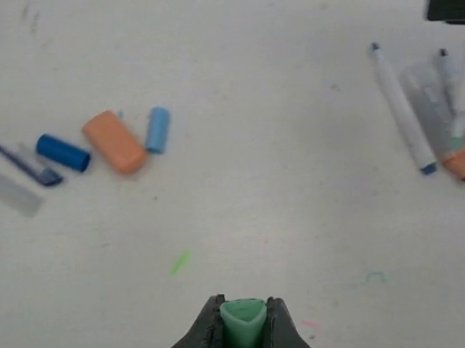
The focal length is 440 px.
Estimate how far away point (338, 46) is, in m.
0.340
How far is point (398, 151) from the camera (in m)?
0.336
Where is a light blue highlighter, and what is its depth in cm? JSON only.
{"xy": [158, 130], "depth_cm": 29.5}
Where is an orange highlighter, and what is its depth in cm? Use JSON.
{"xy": [105, 131], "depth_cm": 28.0}
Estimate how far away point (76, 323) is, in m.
0.276
